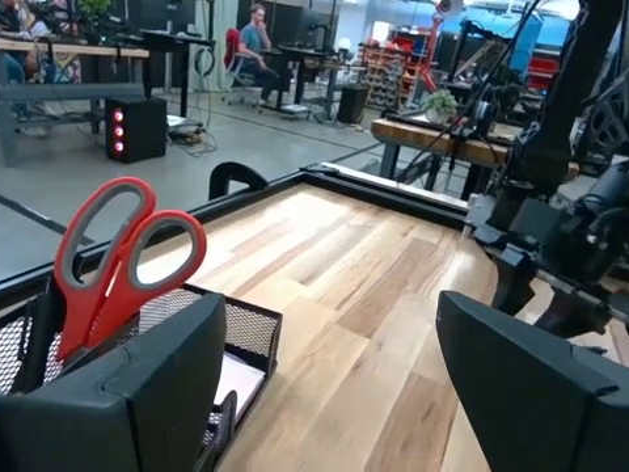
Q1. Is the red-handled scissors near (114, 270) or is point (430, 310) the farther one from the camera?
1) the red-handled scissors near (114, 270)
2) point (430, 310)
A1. 2

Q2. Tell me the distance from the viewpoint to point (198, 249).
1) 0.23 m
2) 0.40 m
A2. 1

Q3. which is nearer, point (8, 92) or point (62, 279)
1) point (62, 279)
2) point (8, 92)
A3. 1

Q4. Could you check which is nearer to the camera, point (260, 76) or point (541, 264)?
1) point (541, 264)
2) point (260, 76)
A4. 1

